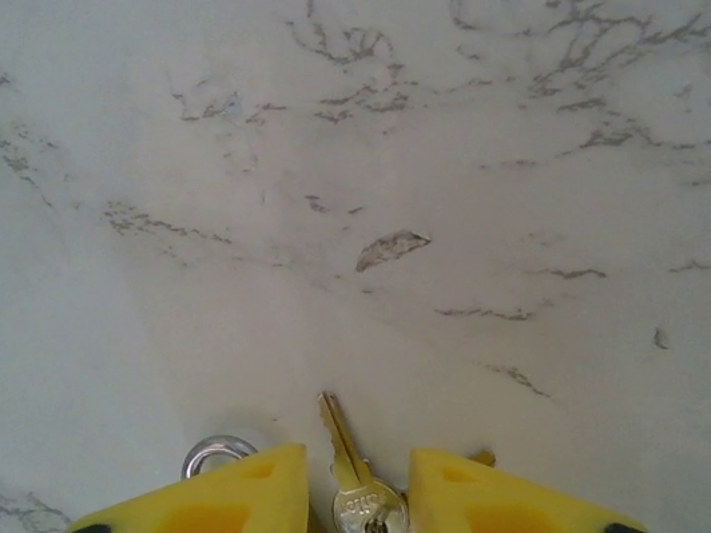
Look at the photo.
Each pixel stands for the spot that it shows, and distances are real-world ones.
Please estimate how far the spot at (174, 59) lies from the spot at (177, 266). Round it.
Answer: 4cm
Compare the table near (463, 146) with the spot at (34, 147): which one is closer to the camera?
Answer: the table near (463, 146)
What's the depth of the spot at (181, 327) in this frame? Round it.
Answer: 11cm
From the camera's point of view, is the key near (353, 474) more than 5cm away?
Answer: yes
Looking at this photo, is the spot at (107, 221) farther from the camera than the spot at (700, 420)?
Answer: yes
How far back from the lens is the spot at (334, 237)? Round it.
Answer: 10cm
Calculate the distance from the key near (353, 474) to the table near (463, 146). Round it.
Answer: 7cm
